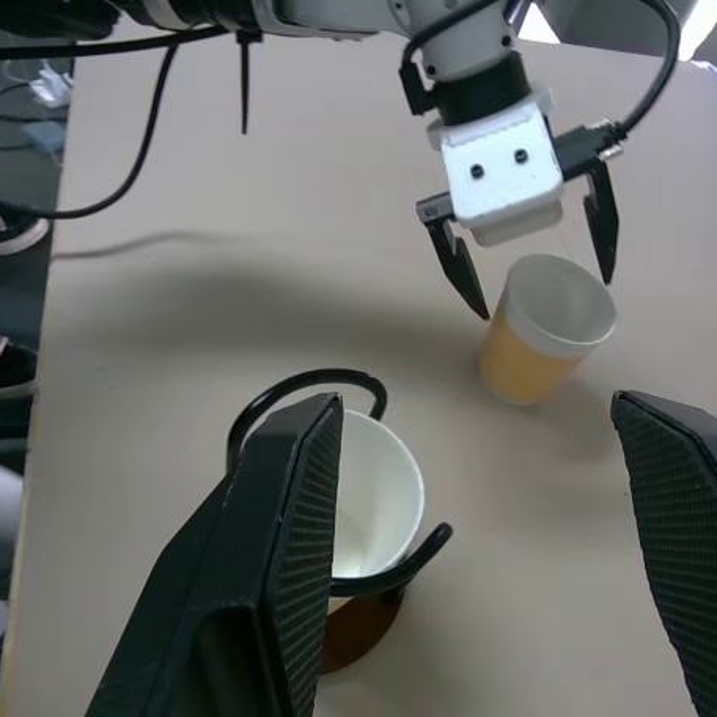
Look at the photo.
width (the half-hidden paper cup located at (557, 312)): 60 mm
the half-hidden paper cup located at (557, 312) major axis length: 97 mm
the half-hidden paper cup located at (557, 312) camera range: 399 mm
